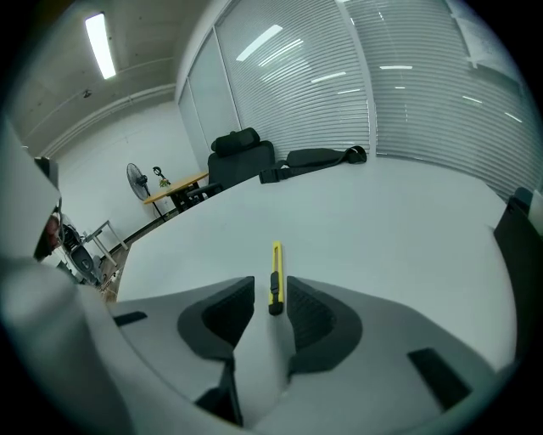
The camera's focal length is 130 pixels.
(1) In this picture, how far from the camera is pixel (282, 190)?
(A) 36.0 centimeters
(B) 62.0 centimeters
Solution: A
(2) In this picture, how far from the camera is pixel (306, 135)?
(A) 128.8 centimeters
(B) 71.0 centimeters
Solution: B
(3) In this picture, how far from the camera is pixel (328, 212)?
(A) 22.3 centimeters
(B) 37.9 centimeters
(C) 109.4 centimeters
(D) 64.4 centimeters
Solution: A
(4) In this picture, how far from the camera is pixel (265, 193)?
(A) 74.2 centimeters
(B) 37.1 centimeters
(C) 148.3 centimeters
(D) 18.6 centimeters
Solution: B
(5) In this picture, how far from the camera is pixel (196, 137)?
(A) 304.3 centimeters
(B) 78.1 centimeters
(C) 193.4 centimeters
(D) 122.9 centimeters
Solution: C
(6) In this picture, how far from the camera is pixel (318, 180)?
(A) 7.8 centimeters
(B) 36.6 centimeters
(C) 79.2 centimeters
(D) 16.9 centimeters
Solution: B
